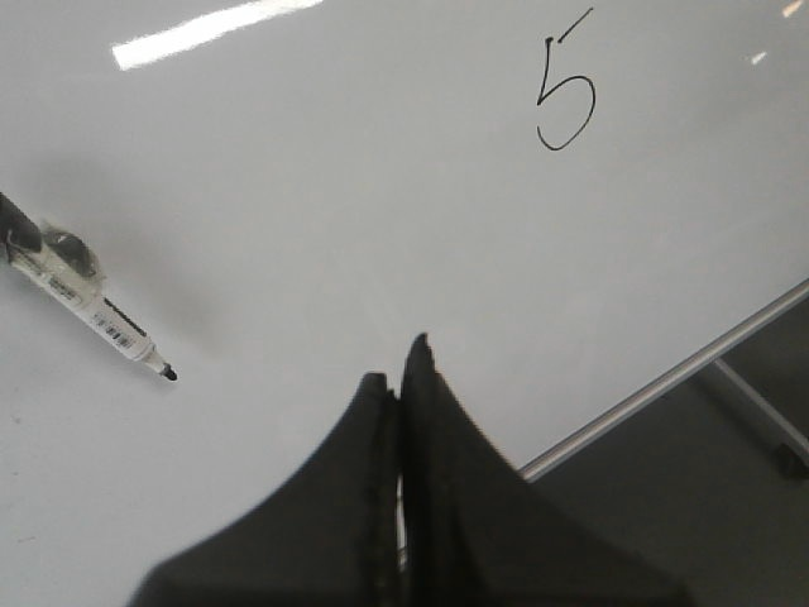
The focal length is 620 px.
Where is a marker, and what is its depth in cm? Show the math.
Position in the image: (52, 256)
Opposite edges: (69, 309), (100, 270)
Size in pixels = √((100 − 69)² + (309 − 270)²) = 50 px
Real size ≈ 2.4 cm
Depth = focal length × real size / size in pixels = 620 × 2.4 / 50 = 29.8 cm
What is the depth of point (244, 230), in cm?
33.9
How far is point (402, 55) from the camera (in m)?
0.349
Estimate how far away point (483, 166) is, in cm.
39.1
